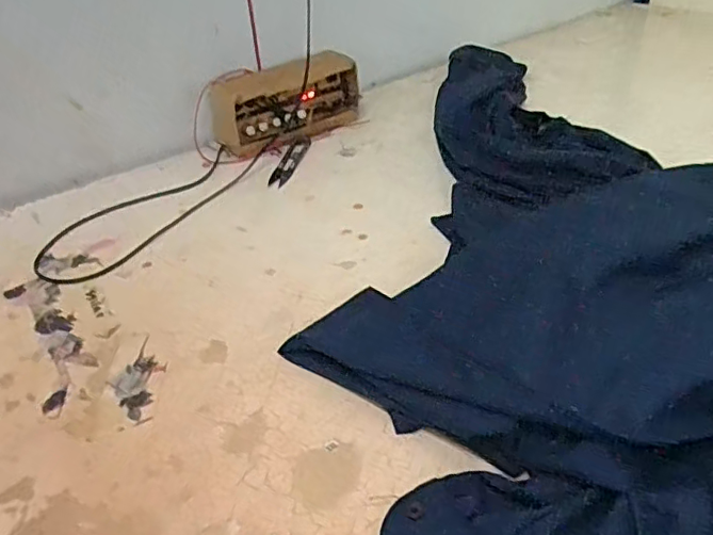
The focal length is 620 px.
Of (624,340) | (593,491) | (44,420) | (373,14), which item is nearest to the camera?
(593,491)

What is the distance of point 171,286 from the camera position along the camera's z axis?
555 millimetres

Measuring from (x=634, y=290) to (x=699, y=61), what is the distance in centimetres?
62.1

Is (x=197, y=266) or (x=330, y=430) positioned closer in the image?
(x=330, y=430)

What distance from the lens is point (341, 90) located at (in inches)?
30.99

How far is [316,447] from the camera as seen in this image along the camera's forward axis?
16.11 inches

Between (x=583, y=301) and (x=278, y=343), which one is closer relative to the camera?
(x=583, y=301)

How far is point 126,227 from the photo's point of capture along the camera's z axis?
0.637 meters

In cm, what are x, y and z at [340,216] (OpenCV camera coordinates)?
(-1.7, -5.2, 63.0)

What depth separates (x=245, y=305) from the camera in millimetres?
524

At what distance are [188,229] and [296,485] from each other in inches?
12.98

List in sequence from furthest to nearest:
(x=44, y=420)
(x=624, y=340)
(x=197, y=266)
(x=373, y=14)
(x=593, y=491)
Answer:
(x=373, y=14) > (x=197, y=266) > (x=44, y=420) > (x=624, y=340) > (x=593, y=491)

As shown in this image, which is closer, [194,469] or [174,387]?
[194,469]

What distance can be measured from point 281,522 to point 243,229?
1.048 ft

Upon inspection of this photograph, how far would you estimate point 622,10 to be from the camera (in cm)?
110.7

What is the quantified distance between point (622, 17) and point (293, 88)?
669 mm

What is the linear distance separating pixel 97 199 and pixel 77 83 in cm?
12.7

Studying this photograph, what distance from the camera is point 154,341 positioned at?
49.9cm

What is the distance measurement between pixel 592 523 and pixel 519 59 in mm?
734

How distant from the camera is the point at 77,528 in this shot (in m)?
0.369

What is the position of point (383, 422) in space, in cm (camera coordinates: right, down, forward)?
(1.8, 10.4, 41.5)

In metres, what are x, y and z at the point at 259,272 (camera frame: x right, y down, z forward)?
(-0.089, 0.004, 0.561)

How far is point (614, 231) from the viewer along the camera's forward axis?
465 millimetres
